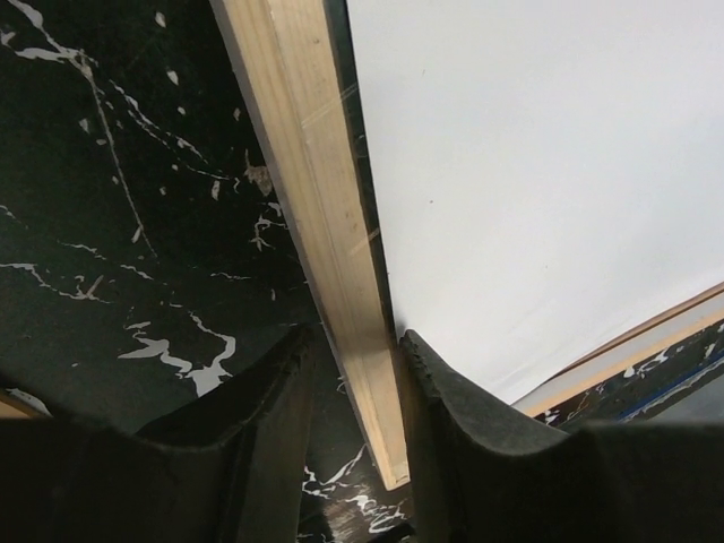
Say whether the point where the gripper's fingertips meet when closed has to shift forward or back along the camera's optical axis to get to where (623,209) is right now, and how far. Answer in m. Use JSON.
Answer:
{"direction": "forward", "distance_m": 0.038}

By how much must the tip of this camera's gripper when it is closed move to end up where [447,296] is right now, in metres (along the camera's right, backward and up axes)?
(0.033, -0.024, 0.010)

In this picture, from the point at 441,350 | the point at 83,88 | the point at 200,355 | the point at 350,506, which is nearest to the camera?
the point at 83,88

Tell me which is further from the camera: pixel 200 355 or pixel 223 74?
pixel 200 355

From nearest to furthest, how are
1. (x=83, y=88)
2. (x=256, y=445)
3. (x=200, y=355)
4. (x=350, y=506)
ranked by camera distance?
(x=256, y=445) → (x=83, y=88) → (x=200, y=355) → (x=350, y=506)

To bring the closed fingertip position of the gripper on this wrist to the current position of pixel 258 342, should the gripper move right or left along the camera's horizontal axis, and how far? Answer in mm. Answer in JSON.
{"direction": "left", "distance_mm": 31}

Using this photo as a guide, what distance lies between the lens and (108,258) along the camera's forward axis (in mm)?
116

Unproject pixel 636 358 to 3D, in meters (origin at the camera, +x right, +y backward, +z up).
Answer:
(0.153, -0.271, -0.048)

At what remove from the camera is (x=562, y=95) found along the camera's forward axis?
137 millimetres

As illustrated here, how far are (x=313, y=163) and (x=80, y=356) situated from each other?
0.084m

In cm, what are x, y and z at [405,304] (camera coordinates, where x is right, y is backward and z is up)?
(1.5, -16.6, -1.1)

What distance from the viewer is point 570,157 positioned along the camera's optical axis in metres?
0.155

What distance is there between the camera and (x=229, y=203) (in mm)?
120

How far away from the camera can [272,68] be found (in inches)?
3.70

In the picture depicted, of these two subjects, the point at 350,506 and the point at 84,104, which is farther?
the point at 350,506

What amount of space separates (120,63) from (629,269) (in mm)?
214

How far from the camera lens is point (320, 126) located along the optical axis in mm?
106

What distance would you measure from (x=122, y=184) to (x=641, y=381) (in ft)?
1.252

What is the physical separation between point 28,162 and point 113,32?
0.102 ft

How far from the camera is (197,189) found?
0.374 ft

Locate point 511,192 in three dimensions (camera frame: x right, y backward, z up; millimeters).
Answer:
(47, -153, 25)

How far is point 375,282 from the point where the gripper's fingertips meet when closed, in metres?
0.019

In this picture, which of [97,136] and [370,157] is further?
[370,157]

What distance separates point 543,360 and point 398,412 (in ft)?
0.295

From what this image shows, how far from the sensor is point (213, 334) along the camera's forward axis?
14.7 centimetres

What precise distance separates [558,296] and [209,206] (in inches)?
5.98

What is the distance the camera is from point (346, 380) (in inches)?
6.52
